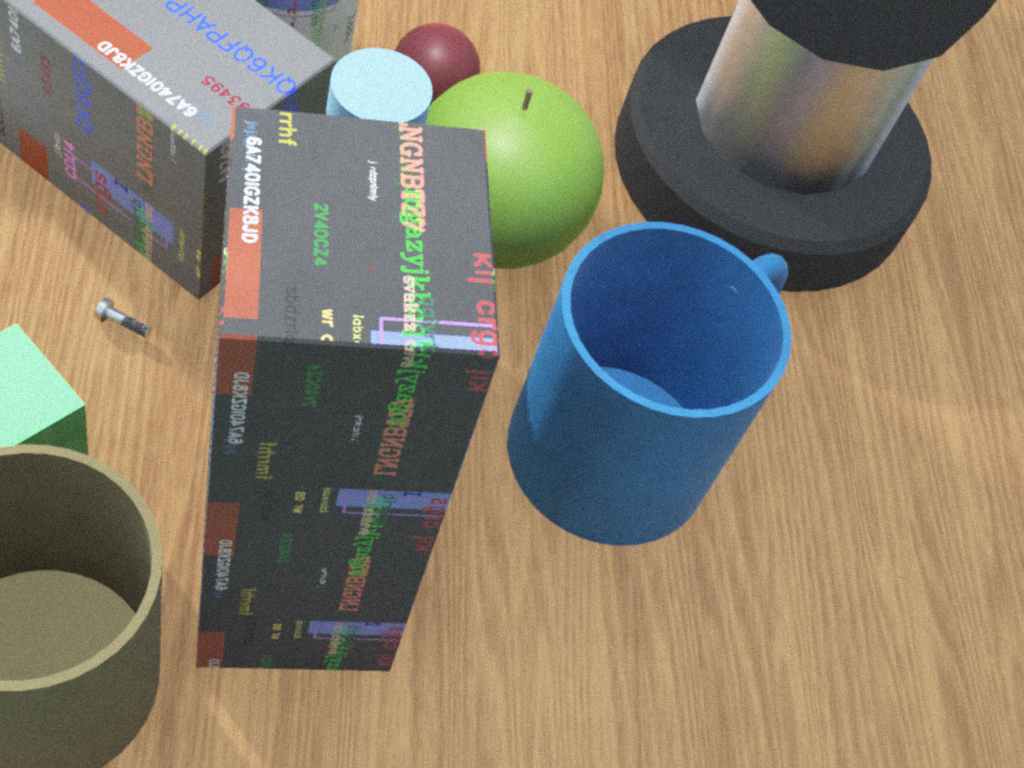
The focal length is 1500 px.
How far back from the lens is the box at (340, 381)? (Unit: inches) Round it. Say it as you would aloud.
Fifteen inches.
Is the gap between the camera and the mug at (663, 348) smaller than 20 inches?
No.
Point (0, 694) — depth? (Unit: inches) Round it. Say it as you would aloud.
Sixteen inches.
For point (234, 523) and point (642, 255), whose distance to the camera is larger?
Point (642, 255).
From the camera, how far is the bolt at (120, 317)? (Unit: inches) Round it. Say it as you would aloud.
Twenty-three inches.
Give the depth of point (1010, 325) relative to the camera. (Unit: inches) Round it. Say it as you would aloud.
Twenty-seven inches.
